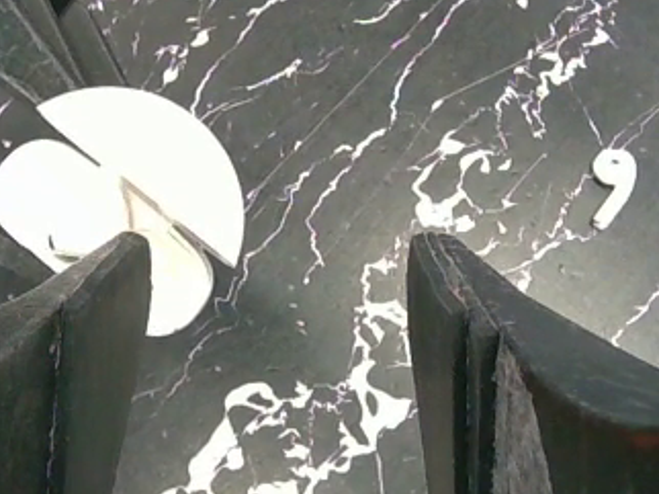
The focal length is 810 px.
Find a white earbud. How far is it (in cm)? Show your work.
Pixel: (612, 165)
Edges: (613, 150), (613, 216)
Size in the image = 216 − 150 = 66 px
Real size ≈ 2.7 cm
Depth = focal length × real size ÷ size in the image = 810 × 2.7 ÷ 66 = 33.1 cm
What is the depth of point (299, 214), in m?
0.346
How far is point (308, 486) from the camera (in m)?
0.317
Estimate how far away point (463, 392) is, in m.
0.099
